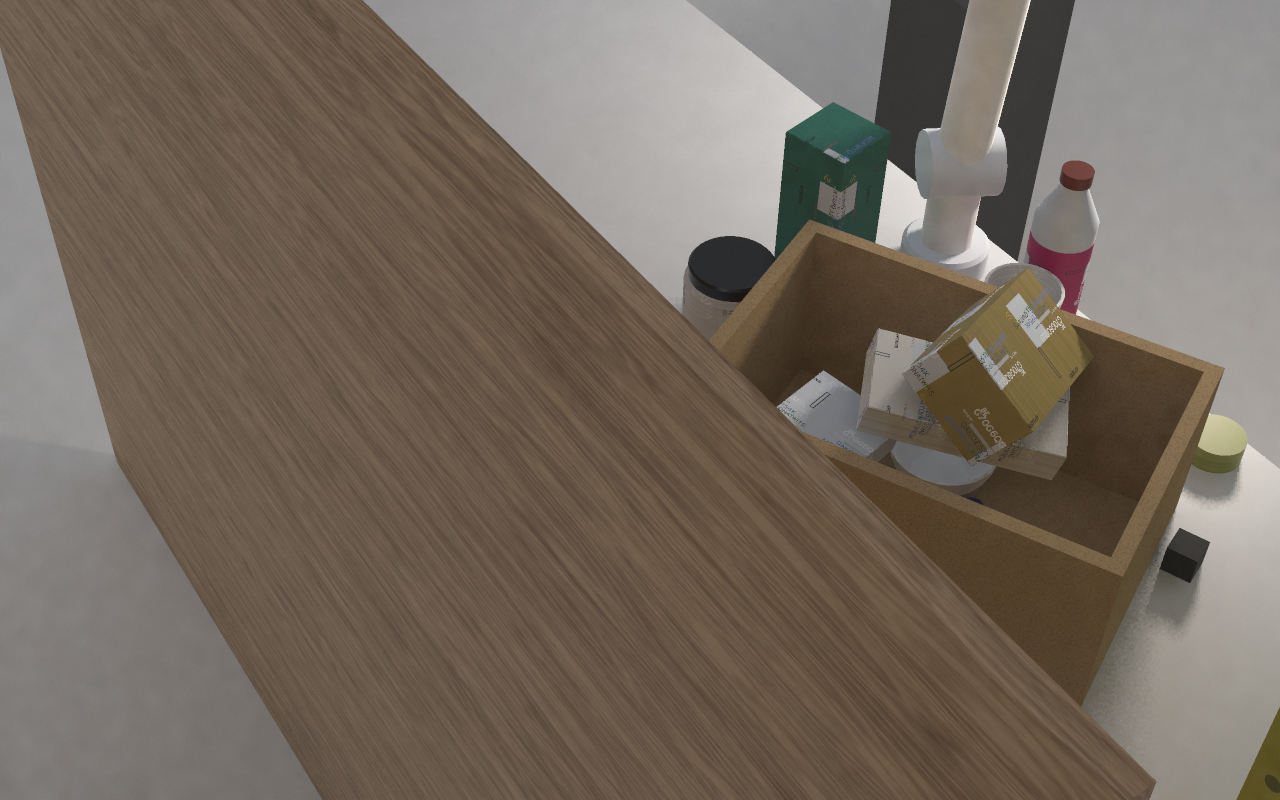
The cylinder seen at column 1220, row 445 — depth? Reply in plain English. The cylinder seen at column 1220, row 445 is at a depth of 155 centimeters.
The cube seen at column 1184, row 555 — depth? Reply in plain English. The cube seen at column 1184, row 555 is at a depth of 145 centimeters.
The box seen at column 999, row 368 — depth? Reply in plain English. The box seen at column 999, row 368 is at a depth of 133 centimeters.
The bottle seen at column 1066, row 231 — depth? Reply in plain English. The bottle seen at column 1066, row 231 is at a depth of 159 centimeters.
